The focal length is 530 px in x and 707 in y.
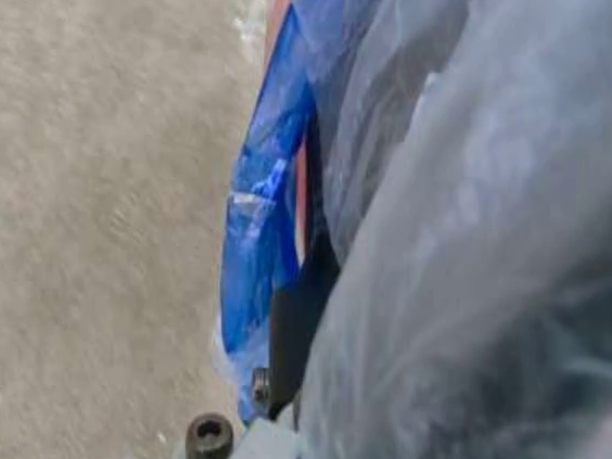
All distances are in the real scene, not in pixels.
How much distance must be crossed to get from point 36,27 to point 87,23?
0.130 ft

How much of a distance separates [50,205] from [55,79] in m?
0.078

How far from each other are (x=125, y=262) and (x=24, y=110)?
0.120 metres

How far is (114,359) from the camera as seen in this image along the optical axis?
402mm

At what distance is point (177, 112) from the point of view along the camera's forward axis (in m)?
0.447

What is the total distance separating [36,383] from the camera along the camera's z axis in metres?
0.384

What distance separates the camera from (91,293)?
40.5 cm

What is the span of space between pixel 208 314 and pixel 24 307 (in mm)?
139

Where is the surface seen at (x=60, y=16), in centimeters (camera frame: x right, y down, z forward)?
(-20.1, -13.0, 43.3)

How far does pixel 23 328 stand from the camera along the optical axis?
38.8 centimetres

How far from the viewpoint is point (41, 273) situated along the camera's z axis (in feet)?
1.306

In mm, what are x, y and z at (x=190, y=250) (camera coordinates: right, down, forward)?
(-95, 13, 431)

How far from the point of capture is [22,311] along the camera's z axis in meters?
0.389

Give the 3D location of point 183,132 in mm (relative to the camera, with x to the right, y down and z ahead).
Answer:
(-103, -60, 446)

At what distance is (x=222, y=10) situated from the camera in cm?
47.1

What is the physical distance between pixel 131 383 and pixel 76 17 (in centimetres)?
22.9

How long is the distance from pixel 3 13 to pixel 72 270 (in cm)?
16.6

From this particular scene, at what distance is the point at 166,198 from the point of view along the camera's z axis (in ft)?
1.422
